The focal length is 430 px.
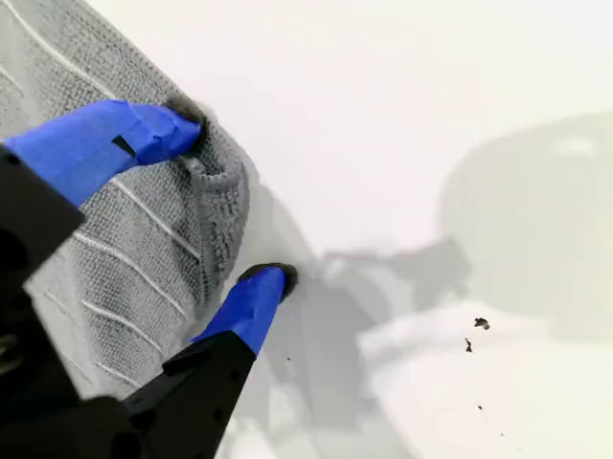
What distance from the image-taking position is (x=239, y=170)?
0.135 meters

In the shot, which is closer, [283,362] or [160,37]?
[160,37]

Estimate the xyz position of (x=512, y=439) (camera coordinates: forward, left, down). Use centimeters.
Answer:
(13.1, -6.1, 6.4)

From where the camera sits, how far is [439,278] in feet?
0.400

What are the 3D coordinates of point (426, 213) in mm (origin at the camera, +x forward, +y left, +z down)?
(117, -31, -4)

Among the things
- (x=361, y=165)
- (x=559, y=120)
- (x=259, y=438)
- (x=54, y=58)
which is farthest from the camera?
(x=259, y=438)

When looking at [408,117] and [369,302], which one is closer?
[408,117]

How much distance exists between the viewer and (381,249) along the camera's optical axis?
0.126m

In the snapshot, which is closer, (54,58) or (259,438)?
(54,58)

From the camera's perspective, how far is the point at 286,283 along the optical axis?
14.4 cm

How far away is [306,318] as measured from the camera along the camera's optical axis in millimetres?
146

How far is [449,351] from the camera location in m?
0.129

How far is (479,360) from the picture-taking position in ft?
0.413

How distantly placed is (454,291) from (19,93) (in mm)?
165

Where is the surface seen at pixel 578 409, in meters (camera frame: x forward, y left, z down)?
(0.119, -0.074, 0.050)

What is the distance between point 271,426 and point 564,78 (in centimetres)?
15.3

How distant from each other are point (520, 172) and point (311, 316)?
0.255 ft

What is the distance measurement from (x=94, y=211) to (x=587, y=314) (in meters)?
0.160

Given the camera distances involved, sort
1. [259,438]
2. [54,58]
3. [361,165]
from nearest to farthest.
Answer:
[361,165] < [54,58] < [259,438]

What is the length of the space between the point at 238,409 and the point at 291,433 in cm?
2.4

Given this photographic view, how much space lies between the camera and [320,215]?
130 millimetres

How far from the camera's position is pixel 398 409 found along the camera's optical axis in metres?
0.144
